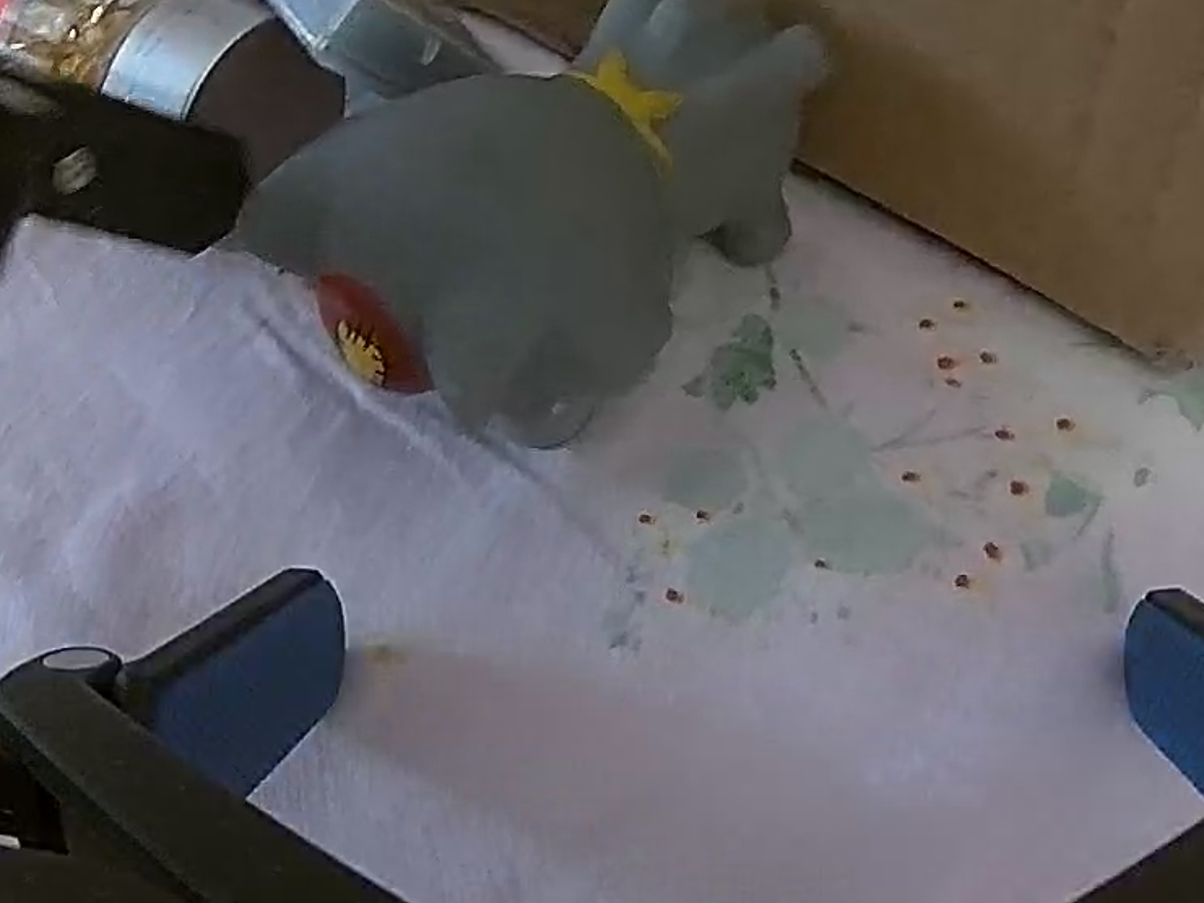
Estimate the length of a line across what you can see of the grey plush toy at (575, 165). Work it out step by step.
Actual span ≈ 7.1 cm
Opposite edges: (358, 368), (747, 6)
Apparent span = sqrt((747 - 358)^2 + (368 - 6)^2) = 531 px
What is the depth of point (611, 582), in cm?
15.5
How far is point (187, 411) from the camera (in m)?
0.17
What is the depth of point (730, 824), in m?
0.13
